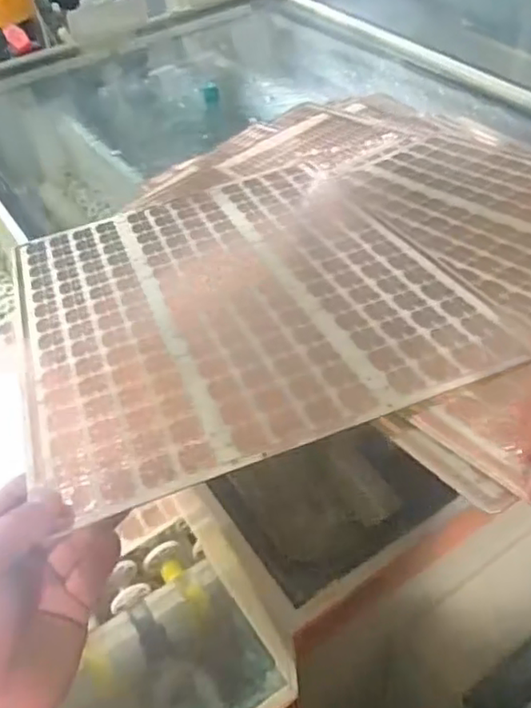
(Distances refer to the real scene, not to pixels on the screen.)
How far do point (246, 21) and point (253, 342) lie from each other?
858 millimetres

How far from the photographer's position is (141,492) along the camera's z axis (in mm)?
356

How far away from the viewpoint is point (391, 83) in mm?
861

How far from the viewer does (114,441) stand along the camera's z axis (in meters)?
0.40

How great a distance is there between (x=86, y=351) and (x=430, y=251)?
285mm

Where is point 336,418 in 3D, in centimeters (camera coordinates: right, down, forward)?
(4.3, 3.9, 38.5)

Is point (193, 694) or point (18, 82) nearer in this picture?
point (193, 694)

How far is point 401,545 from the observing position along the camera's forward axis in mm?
413

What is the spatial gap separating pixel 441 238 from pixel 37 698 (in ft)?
1.42

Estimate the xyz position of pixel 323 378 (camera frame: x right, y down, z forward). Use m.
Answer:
(0.038, 0.016, 0.414)

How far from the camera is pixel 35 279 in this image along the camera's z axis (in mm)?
577

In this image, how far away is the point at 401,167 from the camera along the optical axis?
0.65 meters

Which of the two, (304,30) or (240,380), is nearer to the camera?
(240,380)

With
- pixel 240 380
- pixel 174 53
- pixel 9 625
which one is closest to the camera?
pixel 9 625

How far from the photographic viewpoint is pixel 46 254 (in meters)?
0.62

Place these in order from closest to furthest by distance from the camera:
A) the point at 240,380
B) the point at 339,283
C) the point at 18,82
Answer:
the point at 240,380 < the point at 339,283 < the point at 18,82

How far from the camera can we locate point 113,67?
43.05 inches

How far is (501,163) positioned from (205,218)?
0.957ft

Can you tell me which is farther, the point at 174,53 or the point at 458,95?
the point at 174,53

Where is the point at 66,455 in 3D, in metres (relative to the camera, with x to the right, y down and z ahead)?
(-0.124, 0.063, 0.394)

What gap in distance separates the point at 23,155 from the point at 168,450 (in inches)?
29.51

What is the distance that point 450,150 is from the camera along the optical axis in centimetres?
66.1

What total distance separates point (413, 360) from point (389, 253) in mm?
139
